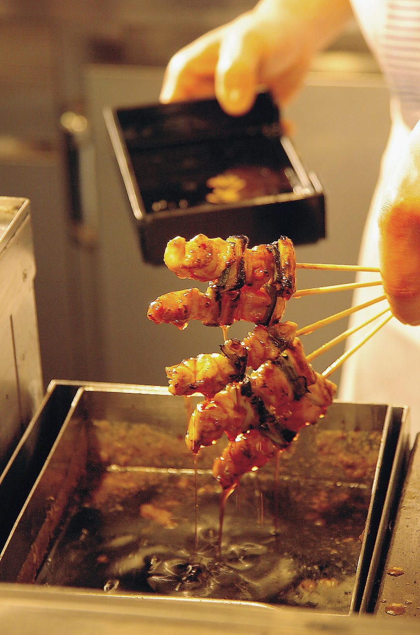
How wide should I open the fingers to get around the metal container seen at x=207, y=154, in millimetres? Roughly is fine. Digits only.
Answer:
168
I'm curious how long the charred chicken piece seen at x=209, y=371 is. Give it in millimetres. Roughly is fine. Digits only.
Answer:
45
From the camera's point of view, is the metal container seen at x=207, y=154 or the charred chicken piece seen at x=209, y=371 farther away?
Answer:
metal container
